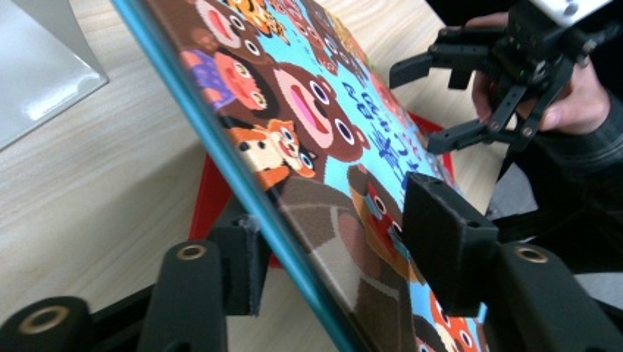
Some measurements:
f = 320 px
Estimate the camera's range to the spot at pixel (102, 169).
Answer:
0.182 m
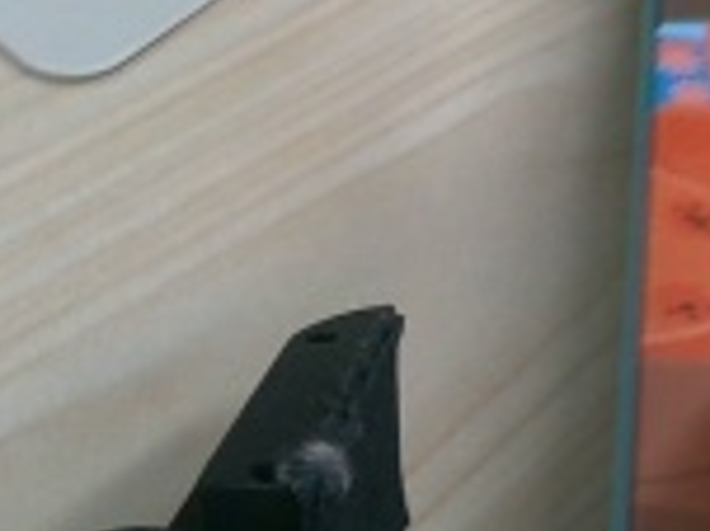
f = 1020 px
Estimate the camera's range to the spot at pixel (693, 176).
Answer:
0.114 m
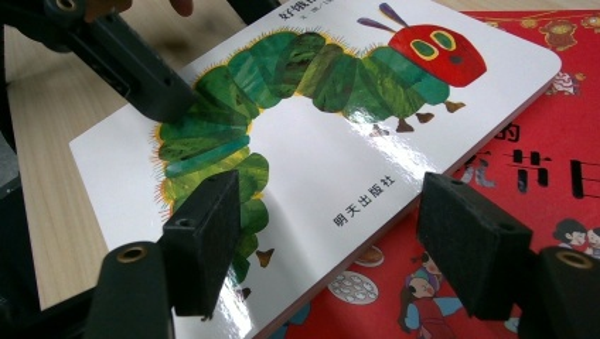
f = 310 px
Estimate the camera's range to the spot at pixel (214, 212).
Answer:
0.069 m
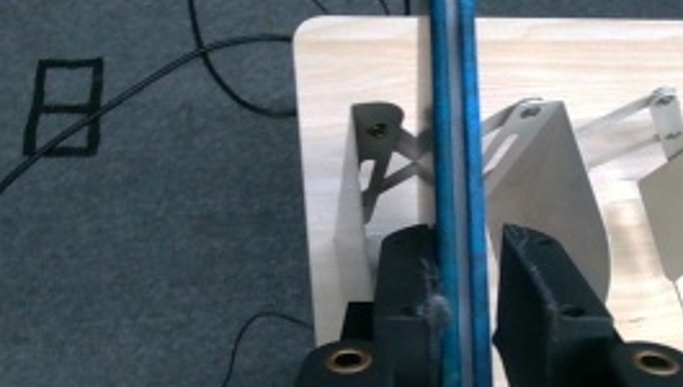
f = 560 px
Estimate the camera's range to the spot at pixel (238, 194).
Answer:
1.091 m
